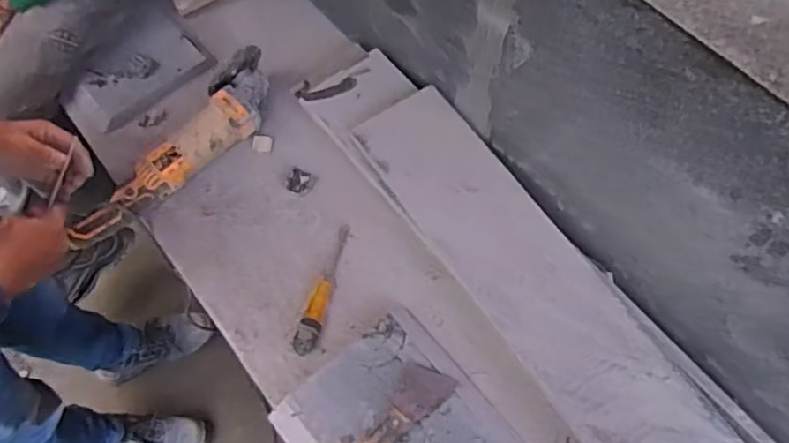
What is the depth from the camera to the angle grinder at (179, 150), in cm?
87.5
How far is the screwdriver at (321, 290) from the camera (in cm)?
80.6
